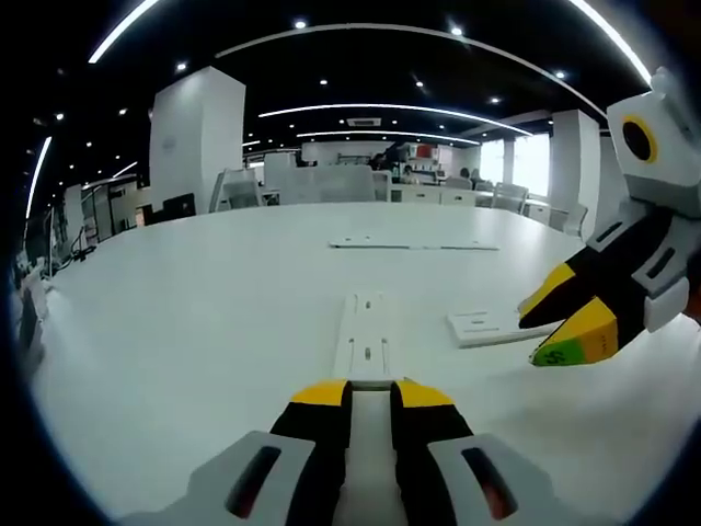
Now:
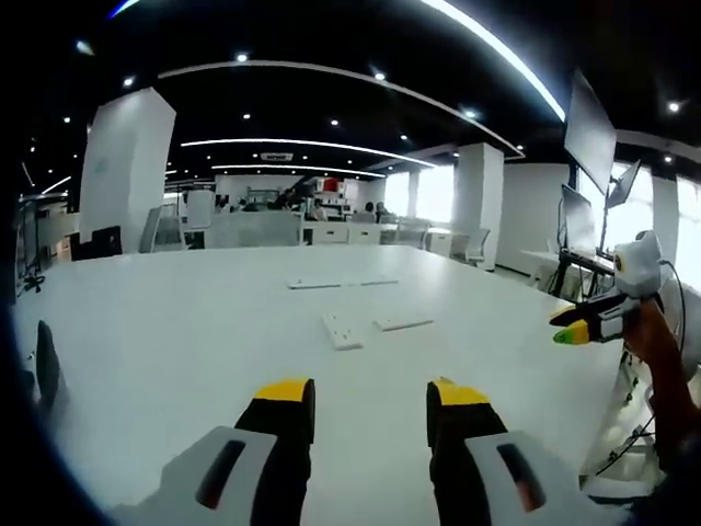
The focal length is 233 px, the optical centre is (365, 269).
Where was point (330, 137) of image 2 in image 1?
[415, 100]
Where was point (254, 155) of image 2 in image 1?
[341, 121]
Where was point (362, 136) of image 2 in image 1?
[448, 99]
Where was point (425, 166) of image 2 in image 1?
[519, 133]
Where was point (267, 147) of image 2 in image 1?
[352, 112]
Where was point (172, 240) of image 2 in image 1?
[251, 204]
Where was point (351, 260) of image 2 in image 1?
[434, 218]
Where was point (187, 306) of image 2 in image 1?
[190, 268]
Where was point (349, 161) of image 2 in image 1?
[441, 126]
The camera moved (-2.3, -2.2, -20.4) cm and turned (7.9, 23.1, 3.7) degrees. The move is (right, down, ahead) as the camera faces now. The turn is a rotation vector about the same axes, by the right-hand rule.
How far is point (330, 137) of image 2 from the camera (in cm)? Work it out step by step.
In image 1: (415, 100)
Lens distortion: too large to triangulate
Depth by eye ≈ 471.0 cm
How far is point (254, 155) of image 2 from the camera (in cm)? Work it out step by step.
In image 1: (341, 121)
Lens distortion: too large to triangulate
Depth by eye ≈ 506.8 cm
